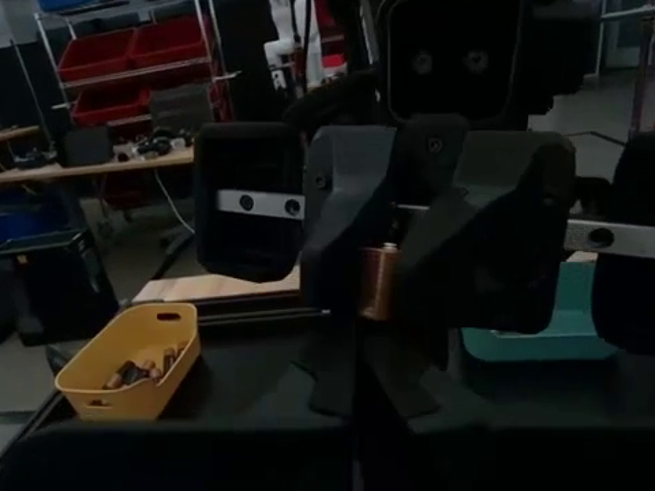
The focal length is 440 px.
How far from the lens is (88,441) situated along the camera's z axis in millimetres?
34

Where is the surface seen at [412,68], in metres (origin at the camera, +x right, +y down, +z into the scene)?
(0.031, -0.065, 0.164)

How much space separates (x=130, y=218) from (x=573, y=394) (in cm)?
394.7

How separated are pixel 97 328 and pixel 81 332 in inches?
3.75

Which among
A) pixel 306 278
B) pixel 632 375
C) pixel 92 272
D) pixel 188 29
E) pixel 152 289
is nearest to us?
pixel 306 278

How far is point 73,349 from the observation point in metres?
2.18

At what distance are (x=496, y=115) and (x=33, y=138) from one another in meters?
4.06

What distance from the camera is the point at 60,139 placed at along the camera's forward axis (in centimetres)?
270.7

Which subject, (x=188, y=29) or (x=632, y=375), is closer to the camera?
(x=632, y=375)

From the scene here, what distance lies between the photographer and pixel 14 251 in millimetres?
2110

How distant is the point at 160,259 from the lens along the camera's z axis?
9.579ft

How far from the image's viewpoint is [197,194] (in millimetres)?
182

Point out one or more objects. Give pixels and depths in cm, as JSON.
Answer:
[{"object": "copper-coloured battery", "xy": [378, 278], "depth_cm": 9.4}]

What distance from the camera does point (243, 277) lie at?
0.18 meters

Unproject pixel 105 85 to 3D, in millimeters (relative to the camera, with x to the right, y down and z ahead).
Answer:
(-1748, -1263, 3373)

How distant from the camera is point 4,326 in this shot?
2394 millimetres

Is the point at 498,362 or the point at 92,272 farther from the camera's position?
the point at 92,272

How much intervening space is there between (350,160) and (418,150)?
0.03 m
